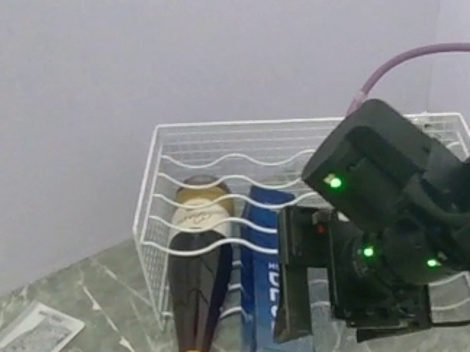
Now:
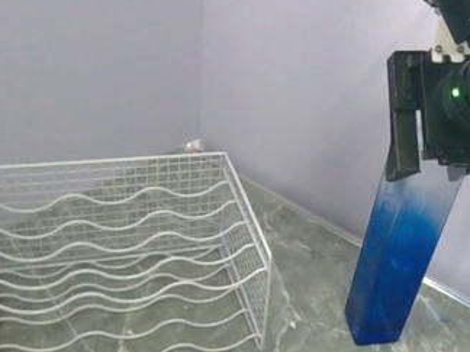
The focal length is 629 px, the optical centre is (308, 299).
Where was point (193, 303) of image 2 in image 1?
hidden
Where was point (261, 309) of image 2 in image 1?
out of view
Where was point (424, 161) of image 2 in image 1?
out of view
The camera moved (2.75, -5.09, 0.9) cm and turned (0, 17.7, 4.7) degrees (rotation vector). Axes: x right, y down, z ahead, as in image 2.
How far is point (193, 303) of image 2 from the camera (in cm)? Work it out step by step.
Match in image 1: hidden, so can't triangulate
Estimated depth ≈ 77.8 cm
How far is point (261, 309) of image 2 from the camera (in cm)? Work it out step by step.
Match in image 1: out of view, so can't triangulate
Estimated depth ≈ 78.3 cm
